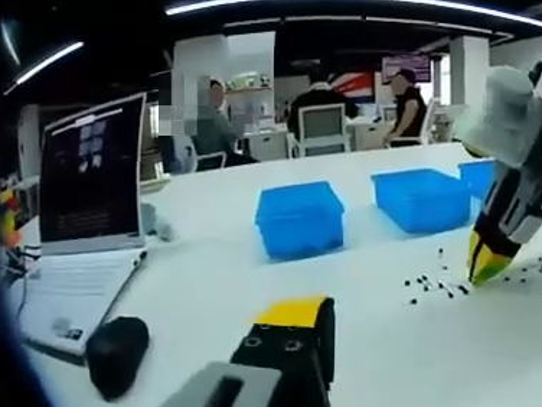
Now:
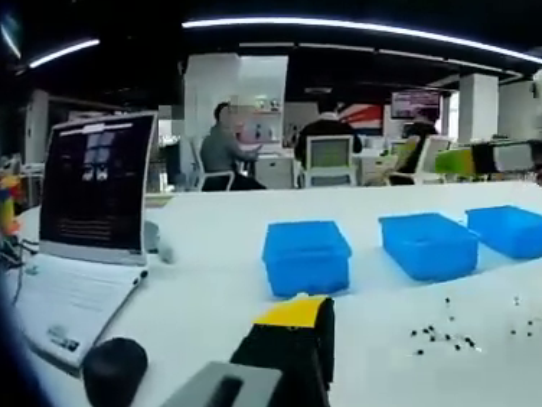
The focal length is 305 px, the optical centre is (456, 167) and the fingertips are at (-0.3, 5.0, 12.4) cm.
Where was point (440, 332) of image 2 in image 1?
[433, 281]
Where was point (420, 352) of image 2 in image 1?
[413, 302]
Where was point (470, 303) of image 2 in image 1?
[463, 253]
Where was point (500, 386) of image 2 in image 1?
[495, 334]
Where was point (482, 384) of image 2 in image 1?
[476, 335]
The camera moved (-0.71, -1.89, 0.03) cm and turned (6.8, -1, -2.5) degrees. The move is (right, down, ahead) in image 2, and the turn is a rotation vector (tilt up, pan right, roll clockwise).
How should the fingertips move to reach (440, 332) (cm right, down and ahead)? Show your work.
In image 1: (433, 281)
Lens distortion: too large to triangulate
Depth ≈ 28.5 cm
Right of the camera ≈ -1.8 cm
Down from the camera ≈ 17.2 cm
From the fingertips = (right, down, depth) − fingertips = (-1.8, 17.2, 28.5) − (-0.3, 5.0, 12.4) = (-1.5, 12.2, 16.1) cm
Would closing now pinch that exact spot? no
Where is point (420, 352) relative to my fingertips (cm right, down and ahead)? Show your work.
In image 1: (413, 302)
Lens distortion: too large to triangulate
Depth ≈ 24.7 cm
Right of the camera ≈ -3.5 cm
Down from the camera ≈ 17.4 cm
From the fingertips = (right, down, depth) − fingertips = (-3.5, 17.4, 24.7) − (-0.3, 5.0, 12.4) = (-3.2, 12.4, 12.3) cm
Would closing now pinch that exact spot? no
